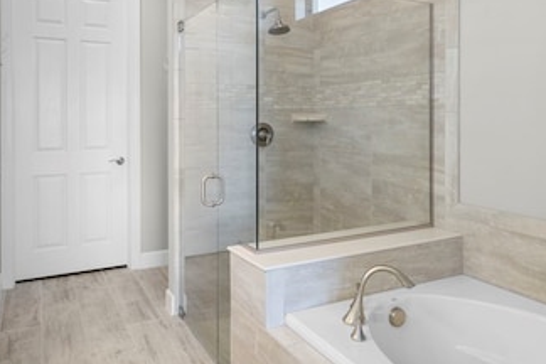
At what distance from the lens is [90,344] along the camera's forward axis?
8.95ft

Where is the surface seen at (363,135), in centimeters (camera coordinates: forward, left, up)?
(261, -52, 28)

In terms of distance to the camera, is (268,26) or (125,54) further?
(125,54)

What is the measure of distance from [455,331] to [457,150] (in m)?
0.84

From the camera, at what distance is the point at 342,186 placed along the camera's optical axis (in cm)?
265

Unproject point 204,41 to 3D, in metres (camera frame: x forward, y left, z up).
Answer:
(2.62, 0.40, 0.83)

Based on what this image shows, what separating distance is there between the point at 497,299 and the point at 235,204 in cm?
129

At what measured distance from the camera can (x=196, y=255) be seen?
2859 mm

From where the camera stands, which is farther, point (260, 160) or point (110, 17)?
point (110, 17)

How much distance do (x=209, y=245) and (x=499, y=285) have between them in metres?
1.49

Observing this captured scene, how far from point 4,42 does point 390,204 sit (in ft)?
9.51

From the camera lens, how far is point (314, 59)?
2.43 meters

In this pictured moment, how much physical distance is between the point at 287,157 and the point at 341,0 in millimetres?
913

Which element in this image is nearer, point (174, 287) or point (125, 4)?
point (174, 287)

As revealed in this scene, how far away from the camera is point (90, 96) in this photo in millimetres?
3706

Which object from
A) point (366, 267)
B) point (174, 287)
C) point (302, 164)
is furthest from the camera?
point (174, 287)

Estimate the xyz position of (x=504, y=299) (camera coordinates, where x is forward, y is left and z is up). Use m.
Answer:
(2.01, -0.99, -0.49)

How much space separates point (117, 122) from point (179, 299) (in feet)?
5.30

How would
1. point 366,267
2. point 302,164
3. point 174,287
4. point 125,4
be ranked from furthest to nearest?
point 125,4 → point 174,287 → point 302,164 → point 366,267

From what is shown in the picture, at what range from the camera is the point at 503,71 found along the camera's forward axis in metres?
2.00

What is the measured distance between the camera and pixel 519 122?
6.42 ft

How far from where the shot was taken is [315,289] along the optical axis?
6.41 ft

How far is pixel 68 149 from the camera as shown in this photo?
3.69m
